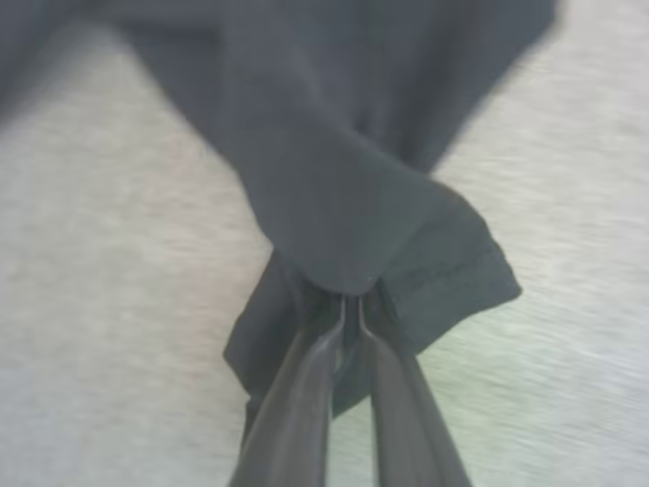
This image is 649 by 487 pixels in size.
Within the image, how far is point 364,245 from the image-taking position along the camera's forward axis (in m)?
0.10

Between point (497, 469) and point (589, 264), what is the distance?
7.8 centimetres

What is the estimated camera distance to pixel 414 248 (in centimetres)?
10.2

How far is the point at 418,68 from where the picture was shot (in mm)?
100

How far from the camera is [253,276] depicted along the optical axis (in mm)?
107

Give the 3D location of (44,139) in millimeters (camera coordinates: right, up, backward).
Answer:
(-90, 34, -108)

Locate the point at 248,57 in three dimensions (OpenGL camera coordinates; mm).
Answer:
(-23, 57, -102)

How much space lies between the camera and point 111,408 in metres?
0.11

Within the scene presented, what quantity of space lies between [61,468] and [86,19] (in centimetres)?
15.4

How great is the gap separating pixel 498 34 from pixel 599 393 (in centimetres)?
12.6

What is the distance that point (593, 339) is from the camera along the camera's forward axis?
109 mm

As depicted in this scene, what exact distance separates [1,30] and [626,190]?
0.21 meters

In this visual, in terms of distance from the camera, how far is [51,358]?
0.11 metres

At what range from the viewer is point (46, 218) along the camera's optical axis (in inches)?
4.29

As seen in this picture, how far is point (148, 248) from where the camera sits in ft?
0.35

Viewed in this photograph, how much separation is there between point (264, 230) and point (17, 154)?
8.6 centimetres

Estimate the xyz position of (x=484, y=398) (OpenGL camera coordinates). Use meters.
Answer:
(0.054, -0.053, -0.110)

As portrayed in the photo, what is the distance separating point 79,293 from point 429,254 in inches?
4.47
